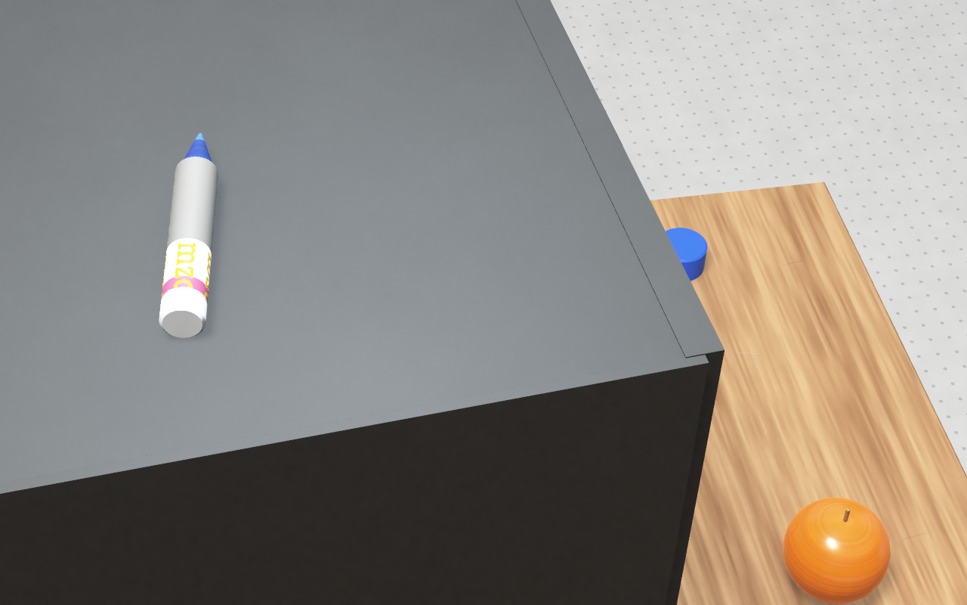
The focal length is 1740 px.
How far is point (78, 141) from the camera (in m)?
0.601
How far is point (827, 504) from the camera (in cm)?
100.9
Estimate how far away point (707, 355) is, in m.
0.540
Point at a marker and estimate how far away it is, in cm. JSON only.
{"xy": [190, 244], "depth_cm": 54.6}
